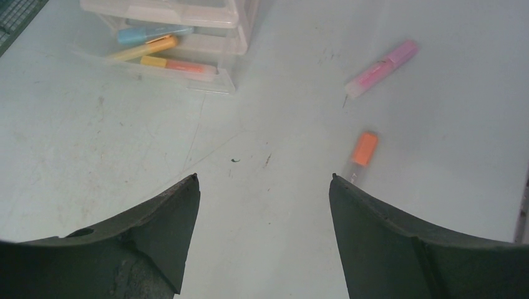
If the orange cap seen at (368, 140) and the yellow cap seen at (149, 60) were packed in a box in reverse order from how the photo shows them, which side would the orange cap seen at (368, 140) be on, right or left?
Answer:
left
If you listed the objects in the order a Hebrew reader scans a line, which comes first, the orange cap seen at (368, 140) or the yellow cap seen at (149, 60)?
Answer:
the orange cap
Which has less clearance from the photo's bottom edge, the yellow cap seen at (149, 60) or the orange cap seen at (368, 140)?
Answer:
the orange cap
